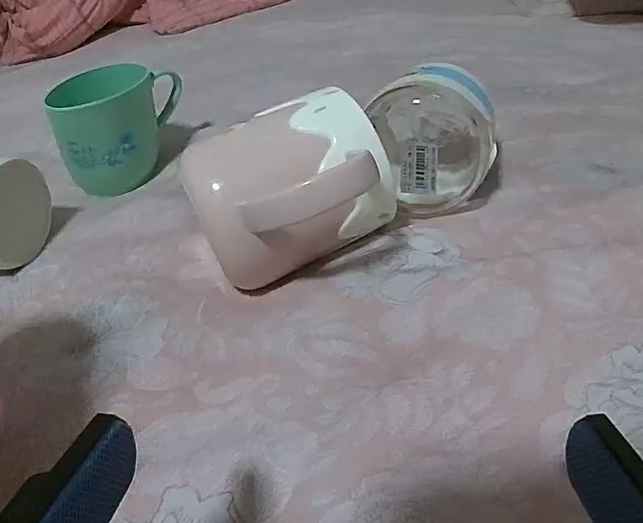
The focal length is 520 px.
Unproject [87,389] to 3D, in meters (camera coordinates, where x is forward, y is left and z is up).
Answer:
(0.212, 0.106, -0.057)

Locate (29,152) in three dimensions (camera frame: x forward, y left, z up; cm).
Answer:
(49.7, 32.3, 12.0)

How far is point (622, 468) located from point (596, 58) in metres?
0.595

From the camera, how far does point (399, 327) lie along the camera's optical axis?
0.219 m

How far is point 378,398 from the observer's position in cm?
18.9

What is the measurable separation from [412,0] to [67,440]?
886 millimetres

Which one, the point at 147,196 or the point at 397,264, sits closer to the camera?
the point at 397,264

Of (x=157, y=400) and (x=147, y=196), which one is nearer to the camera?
(x=157, y=400)

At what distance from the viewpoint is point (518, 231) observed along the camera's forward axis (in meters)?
0.270

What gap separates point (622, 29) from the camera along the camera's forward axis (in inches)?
24.62

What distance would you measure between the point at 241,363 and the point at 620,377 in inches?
6.22

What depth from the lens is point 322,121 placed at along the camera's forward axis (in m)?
0.244

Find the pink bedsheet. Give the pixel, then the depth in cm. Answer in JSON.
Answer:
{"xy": [522, 305], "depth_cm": 21.9}

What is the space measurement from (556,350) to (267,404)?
4.70 inches

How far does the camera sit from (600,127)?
37.1 cm

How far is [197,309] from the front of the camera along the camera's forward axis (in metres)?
0.254

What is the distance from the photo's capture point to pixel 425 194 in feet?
0.927

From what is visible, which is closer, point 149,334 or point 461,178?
point 149,334
